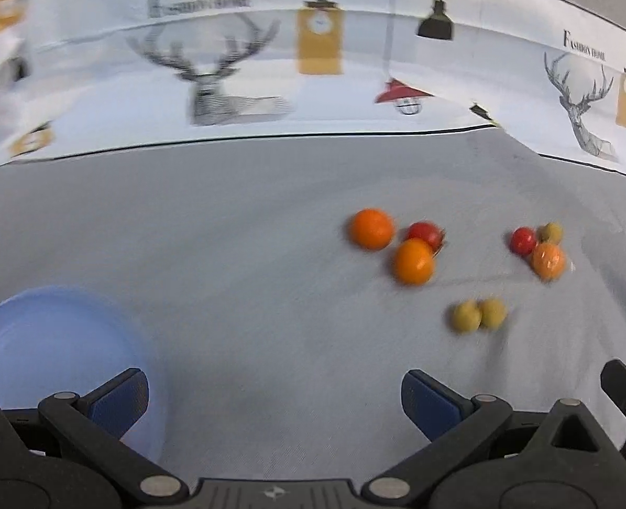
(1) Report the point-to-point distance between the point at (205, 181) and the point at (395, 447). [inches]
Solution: 11.4in
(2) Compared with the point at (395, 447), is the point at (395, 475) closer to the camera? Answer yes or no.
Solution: yes
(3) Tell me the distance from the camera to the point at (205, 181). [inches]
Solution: 14.4in
